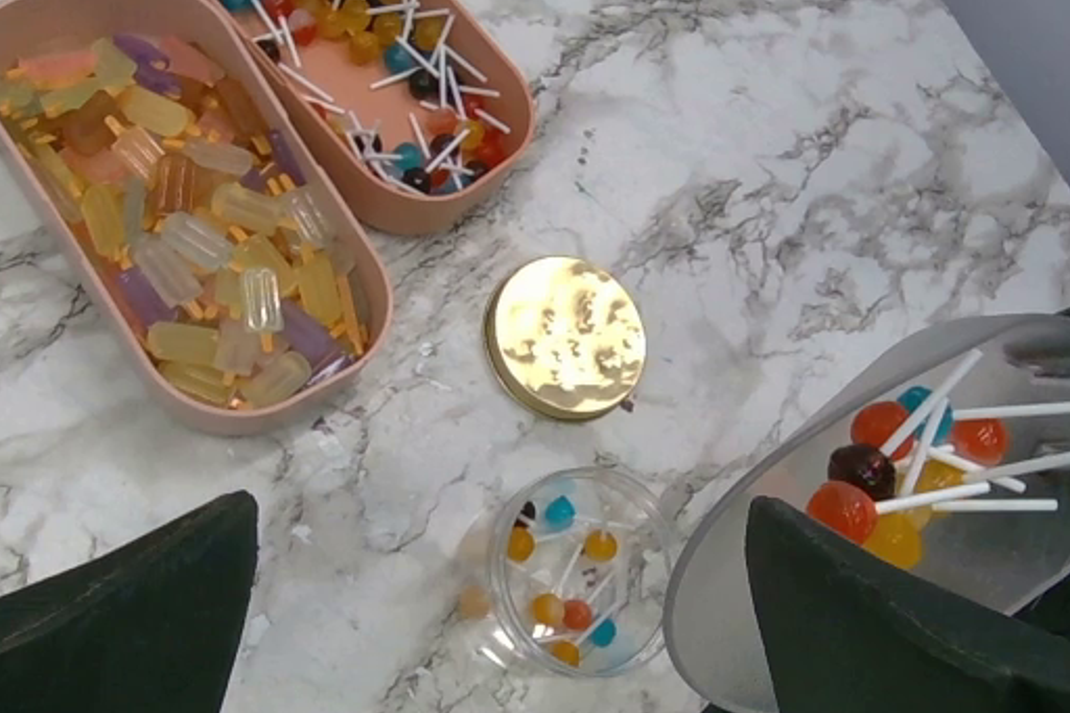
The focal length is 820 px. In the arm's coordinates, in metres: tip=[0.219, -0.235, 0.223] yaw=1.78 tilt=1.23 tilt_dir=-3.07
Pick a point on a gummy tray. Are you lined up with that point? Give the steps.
Gummy tray: at (53, 19)
Going straight down, the gripper lands at: (323, 614)
Error right in the image ≈ -0.131 m
Error up in the image ≈ 0.222 m
Image right, in the arm's axes = (cos(yaw), sin(yaw)) = (cos(1.78), sin(1.78)) = (-0.208, 0.978)
Image up, in the arm's axes = (-sin(yaw), cos(yaw)) = (-0.978, -0.208)
Move = error right × image right + error up × image up = -0.131 × (-0.208, 0.978) + 0.222 × (-0.978, -0.208) = (-0.190, -0.174) m
Target = tip + move = (0.219, -0.235) + (-0.190, -0.174) = (0.029, -0.409) m
Length of the move = √((-0.190)² + (-0.174)²) = 0.258 m
Lined up (within 0.02 m)? 0.258 ≥ 0.02, so no
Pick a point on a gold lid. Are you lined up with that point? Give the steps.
Gold lid: at (563, 329)
Going straight down, the gripper lands at: (323, 614)
Error right in the image ≈ 0.103 m
Error up in the image ≈ 0.140 m
Image right, in the arm's axes = (cos(yaw), sin(yaw)) = (cos(1.78), sin(1.78)) = (-0.208, 0.978)
Image up, in the arm's axes = (-sin(yaw), cos(yaw)) = (-0.978, -0.208)
Move = error right × image right + error up × image up = 0.103 × (-0.208, 0.978) + 0.140 × (-0.978, -0.208) = (-0.158, 0.072) m
Target = tip + move = (0.219, -0.235) + (-0.158, 0.072) = (0.061, -0.163) m
Length of the move = √((-0.158)² + 0.072²) = 0.174 m
Lined up (within 0.02 m)? 0.174 ≥ 0.02, so no
